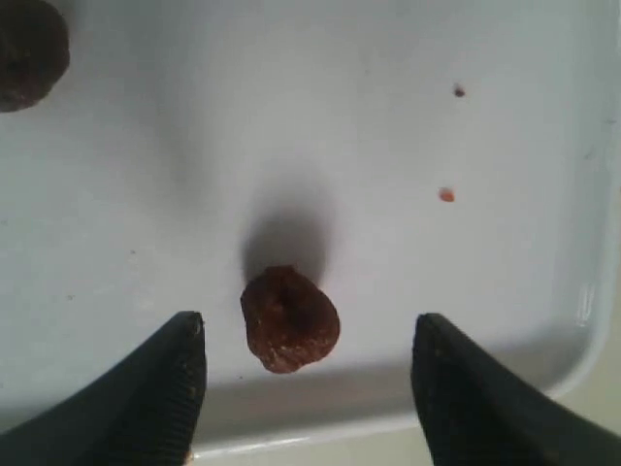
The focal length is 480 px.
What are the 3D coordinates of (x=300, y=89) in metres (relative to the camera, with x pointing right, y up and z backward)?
(-0.003, 0.037, -0.142)

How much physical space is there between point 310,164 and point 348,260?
0.034m

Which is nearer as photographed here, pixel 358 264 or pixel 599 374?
pixel 358 264

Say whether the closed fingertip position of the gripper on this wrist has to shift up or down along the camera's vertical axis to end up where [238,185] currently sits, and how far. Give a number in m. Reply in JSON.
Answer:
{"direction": "up", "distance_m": 0.040}

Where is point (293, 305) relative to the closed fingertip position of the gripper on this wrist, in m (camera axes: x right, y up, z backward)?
(-0.004, 0.006, -0.015)

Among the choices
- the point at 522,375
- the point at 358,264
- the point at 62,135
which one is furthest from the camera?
the point at 522,375

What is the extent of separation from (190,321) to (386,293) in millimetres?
76

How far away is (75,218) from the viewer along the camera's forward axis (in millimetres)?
136

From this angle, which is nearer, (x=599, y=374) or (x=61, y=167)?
(x=61, y=167)

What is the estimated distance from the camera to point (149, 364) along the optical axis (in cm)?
8.9

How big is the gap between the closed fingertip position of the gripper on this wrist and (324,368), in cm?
4.7

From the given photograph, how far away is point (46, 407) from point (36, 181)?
69mm

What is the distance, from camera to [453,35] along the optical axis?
150 mm

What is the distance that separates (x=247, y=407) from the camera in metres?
0.157

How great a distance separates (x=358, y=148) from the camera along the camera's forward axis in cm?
15.0

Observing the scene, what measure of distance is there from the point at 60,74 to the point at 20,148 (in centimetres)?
2.6

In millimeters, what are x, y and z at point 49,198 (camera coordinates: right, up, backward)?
(-72, 4, -134)

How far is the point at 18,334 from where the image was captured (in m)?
0.139

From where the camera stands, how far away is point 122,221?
0.456 ft

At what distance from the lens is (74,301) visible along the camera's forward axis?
0.462 feet

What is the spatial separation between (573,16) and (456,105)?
4.9cm

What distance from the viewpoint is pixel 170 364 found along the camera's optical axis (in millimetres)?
92

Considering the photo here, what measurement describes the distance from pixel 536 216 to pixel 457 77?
57mm

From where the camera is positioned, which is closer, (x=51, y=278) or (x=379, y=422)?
(x=51, y=278)

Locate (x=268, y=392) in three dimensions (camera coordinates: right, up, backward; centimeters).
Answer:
(-1.3, -5.9, -15.9)

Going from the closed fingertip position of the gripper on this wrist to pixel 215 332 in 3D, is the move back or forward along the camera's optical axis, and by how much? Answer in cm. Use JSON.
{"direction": "forward", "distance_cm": 3.2}

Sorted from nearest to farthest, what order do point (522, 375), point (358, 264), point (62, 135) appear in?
point (62, 135)
point (358, 264)
point (522, 375)
